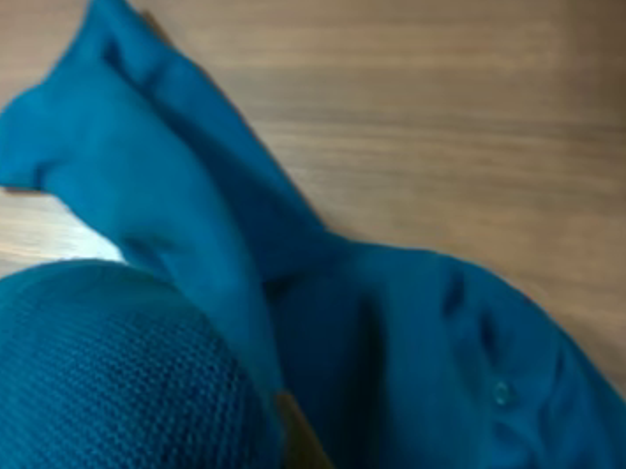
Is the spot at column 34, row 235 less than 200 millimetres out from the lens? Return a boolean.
false
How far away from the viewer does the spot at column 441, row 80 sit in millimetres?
roughly 435 millimetres
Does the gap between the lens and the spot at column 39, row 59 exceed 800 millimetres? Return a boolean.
false
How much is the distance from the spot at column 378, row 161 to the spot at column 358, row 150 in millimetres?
roughly 18 millimetres
